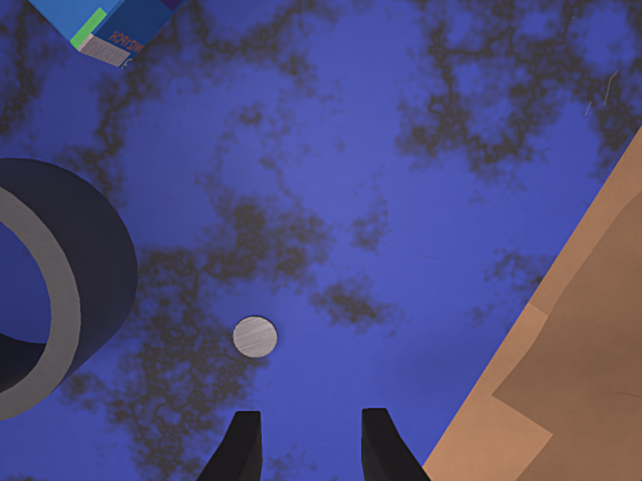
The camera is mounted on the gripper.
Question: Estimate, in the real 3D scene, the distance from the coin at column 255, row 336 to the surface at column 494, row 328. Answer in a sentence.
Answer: As the crow flies, the coin at column 255, row 336 to the surface at column 494, row 328 is 11.1 centimetres.

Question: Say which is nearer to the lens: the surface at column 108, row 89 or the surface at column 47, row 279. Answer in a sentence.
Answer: Between the surface at column 47, row 279 and the surface at column 108, row 89, the nearer to the camera turns out to be the surface at column 47, row 279.

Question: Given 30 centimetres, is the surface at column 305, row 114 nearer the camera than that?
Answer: Yes.

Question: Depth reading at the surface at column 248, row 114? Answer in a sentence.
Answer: Measured from the camera, the surface at column 248, row 114 is 18.5 centimetres away.

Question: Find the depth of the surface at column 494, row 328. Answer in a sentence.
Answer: In camera coordinates, the surface at column 494, row 328 has a depth of 20.4 centimetres.

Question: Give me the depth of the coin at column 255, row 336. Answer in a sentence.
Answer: From the viewpoint of this photo, the coin at column 255, row 336 is 20.4 centimetres away.

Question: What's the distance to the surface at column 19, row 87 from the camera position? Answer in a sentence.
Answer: The surface at column 19, row 87 has a depth from the camera of 18.3 centimetres.

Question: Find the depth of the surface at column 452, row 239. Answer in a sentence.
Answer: The surface at column 452, row 239 is at a depth of 19.6 centimetres.

